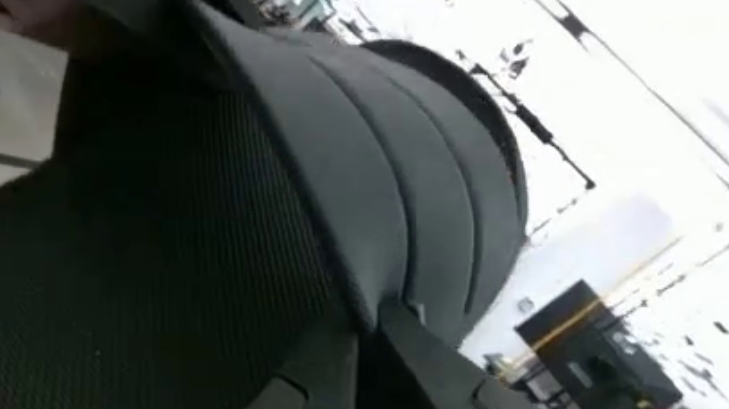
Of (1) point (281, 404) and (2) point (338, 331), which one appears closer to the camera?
(1) point (281, 404)

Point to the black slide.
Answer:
(268,208)

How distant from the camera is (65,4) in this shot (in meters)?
0.081

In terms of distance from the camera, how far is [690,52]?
3.031m

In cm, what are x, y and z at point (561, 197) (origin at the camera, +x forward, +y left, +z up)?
(316.8, -102.5, 3.4)

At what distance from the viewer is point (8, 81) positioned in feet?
9.439

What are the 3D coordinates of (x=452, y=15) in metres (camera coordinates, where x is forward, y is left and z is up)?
(3.283, -0.472, 1.036)

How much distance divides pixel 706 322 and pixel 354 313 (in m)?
3.290

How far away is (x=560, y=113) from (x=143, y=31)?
10.857ft

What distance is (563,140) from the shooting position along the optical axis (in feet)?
10.471

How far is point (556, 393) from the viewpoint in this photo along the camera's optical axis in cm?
249.8

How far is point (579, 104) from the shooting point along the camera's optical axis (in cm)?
317.9

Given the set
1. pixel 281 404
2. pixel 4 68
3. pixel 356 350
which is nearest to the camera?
pixel 281 404

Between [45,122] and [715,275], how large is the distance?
11.321ft

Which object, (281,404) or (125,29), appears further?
(125,29)

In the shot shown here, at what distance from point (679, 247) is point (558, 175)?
2.176 feet

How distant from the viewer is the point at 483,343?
8.688ft

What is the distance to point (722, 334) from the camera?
2.884 m
